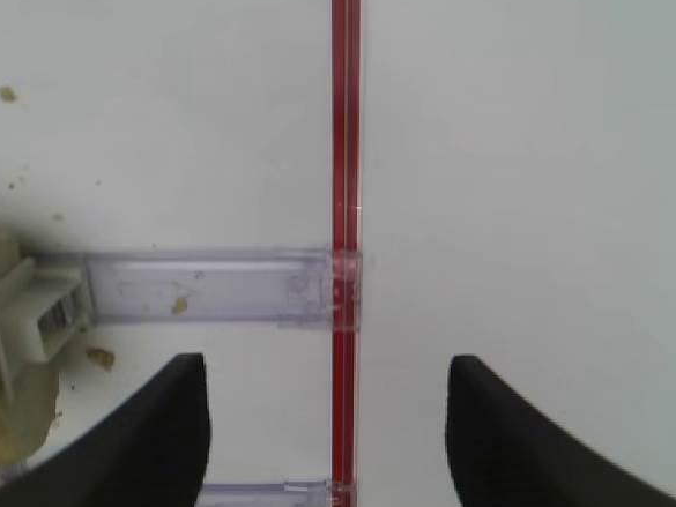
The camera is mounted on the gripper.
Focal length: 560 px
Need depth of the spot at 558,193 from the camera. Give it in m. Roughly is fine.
Somewhere near 0.23 m.
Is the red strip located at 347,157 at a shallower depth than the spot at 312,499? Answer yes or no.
Yes
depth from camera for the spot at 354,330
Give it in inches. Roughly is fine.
It's about 10 in away.
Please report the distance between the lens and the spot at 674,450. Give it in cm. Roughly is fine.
Depth: 29 cm.
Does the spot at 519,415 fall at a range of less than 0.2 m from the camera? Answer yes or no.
Yes
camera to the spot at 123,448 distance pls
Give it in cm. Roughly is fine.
Maybe 8 cm.
